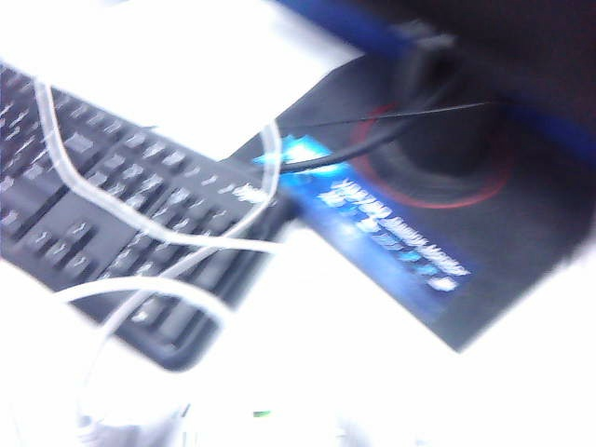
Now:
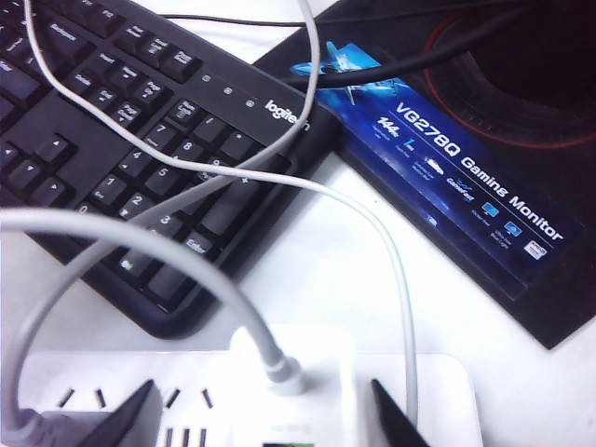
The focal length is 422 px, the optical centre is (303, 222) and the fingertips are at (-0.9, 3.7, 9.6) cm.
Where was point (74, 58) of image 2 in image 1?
[92, 159]
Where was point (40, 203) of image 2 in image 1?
[72, 273]
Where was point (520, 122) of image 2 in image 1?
[432, 189]
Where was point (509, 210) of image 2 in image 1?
[428, 255]
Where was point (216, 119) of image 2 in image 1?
[205, 201]
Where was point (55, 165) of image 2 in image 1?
[82, 243]
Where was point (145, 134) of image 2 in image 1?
[152, 214]
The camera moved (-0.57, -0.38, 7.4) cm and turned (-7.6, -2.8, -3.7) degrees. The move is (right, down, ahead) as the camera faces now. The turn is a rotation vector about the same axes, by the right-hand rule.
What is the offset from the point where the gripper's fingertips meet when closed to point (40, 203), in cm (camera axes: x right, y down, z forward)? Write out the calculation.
In image 1: (72, 273)
Lens distortion: small
With the camera's turn undone = (72, 273) rotated by (7.6, 2.8, 3.7) degrees = (98, 202)
Shift in x = 98 − 40 = 58 px
Pixels from centre = 98 − 303 = -205 px
Depth = (focal length × move right − pixels from centre × move ahead) ÷ shift = (422 × (-0.57) − (-205) × 7.4) ÷ 58 = (-240.54 − (-1517)) ÷ 58 = 1276.46 ÷ 58 = 22.0 cm
Right of the camera ≈ -13.5 cm
Down from the camera ≈ -1.0 cm
Offset = (right, down, depth) − fingertips = (-13.5, -1.0, 22.0) − (-0.9, 3.7, 9.6) = (-12.6, -4.7, 12.4) cm
Would closing now pinch that exact spot? no
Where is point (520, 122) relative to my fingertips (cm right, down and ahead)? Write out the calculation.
In image 1: (432, 189)
Lens distortion: small
With the camera's turn undone = (432, 189) rotated by (7.6, 2.8, 3.7) degrees = (461, 140)
Shift in x = 461 − 520 = -59 px
Pixels from centre = 461 − 303 = 158 px
Depth = (focal length × move right − pixels from centre × move ahead) ÷ shift = (422 × (-0.57) − 158 × 7.4) ÷ (-59) = (-240.54 − 1169.2) ÷ (-59) = -1409.74 ÷ (-59) = 23.9 cm
Right of the camera = (x − centre x) × depth ÷ focal length = (520 − 303) × 23.9 ÷ 422 = 12.3 cm
Down from the camera = (y − centre y) × depth ÷ focal length = (122 − 222) × 23.9 ÷ 422 = -5.7 cm
Offset = (right, down, depth) − fingertips = (12.3, -5.7, 23.9) − (-0.9, 3.7, 9.6) = (13.2, -9.4, 14.3) cm
Would closing now pinch that exact spot? no
